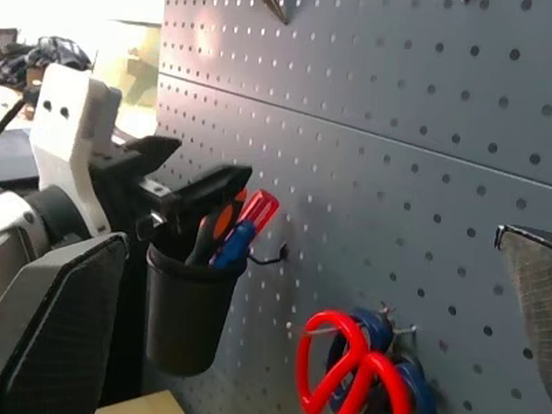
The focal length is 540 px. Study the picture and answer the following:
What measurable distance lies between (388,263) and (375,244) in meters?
0.017

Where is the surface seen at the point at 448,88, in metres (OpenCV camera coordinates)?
(0.098, -0.067, 0.304)

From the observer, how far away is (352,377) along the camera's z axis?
0.333 m

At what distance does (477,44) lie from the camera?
28.5cm

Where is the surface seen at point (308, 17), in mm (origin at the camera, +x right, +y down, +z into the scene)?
(25, -144, 405)

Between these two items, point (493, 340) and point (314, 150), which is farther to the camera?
point (314, 150)

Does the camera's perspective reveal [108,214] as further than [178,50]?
No

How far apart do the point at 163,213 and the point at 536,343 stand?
277 millimetres

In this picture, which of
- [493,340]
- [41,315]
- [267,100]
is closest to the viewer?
[41,315]

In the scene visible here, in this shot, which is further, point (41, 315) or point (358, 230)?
point (358, 230)

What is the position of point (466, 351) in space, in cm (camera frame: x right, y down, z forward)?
(10.9, 8.3, 30.7)

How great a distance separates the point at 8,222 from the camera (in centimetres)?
28.0

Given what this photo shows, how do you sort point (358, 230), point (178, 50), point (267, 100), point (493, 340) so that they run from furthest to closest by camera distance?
point (178, 50) > point (267, 100) > point (358, 230) > point (493, 340)

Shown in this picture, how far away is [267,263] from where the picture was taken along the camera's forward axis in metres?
0.483

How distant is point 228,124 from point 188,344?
8.66 inches

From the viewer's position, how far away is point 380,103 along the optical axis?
35.0cm

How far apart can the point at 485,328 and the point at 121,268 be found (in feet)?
0.816

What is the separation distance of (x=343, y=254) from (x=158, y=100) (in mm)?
387

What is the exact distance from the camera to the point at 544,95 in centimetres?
25.8

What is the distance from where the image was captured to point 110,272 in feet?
0.315

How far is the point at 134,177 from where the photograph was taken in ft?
1.090

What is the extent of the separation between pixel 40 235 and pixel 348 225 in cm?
20.6

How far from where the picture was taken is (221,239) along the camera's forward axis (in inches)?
16.09
